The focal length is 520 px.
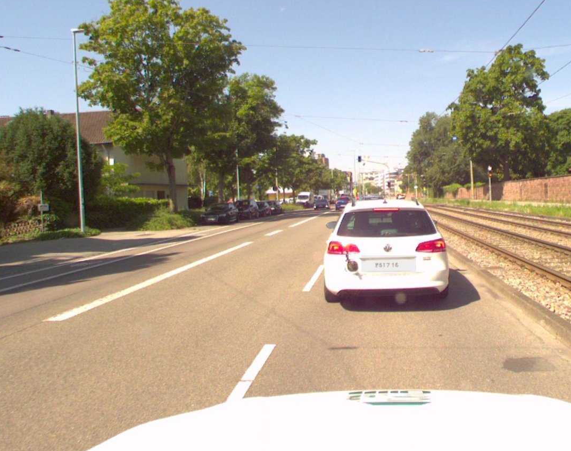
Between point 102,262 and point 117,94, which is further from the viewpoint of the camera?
point 117,94

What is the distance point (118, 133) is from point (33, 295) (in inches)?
950

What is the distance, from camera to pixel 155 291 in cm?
922

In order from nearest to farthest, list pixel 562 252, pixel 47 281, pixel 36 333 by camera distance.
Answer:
pixel 36 333 → pixel 562 252 → pixel 47 281

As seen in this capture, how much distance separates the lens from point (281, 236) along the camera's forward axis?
1966cm

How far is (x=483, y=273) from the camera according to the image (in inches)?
331

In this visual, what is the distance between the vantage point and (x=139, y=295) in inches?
346

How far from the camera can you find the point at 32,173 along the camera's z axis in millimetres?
29078

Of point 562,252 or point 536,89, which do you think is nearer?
point 562,252

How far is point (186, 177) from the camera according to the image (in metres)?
56.6

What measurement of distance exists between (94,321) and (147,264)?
21.6ft

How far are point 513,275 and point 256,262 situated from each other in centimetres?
588

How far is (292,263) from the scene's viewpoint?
11.9 m

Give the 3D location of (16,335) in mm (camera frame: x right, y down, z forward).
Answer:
(-2955, 1215, 6680)

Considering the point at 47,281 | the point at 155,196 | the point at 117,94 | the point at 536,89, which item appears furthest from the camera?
the point at 536,89

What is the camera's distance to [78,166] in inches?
1167

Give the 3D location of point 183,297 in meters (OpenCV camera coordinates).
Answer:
(-1.45, 1.06, 8.42)

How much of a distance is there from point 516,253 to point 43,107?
92.5 ft

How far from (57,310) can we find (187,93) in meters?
29.8

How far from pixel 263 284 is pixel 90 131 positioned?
139ft

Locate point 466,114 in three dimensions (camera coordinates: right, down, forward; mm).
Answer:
(18957, -11355, 50531)

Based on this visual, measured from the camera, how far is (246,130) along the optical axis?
4584 cm
